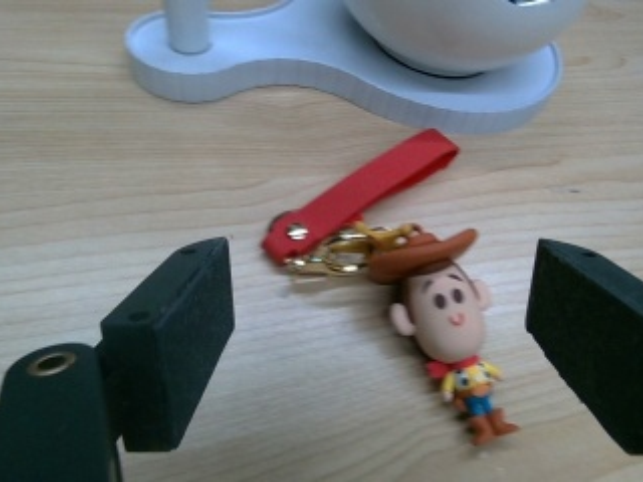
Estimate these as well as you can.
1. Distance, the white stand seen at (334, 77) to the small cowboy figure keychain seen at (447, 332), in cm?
14.6 cm
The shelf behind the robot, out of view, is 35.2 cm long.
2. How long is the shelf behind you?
The shelf behind me is 35.2 cm long.
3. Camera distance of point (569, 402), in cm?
15.2 cm
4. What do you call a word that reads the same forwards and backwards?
A word that reads the same forwards and backwards is called a palindrome.
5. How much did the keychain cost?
I can't tell its price.
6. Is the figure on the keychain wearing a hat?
Yes, the figure is wearing a brown hat.
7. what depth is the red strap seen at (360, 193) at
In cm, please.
17.9 cm
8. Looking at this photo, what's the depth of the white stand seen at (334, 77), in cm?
22.4 cm
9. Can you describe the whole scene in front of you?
A keychain with a small cartoon figure and a red strap lies on a light wood-grain surface between my dark gripper fingers. Behind it is a pale, curved base with a rounded white object and a post on it.
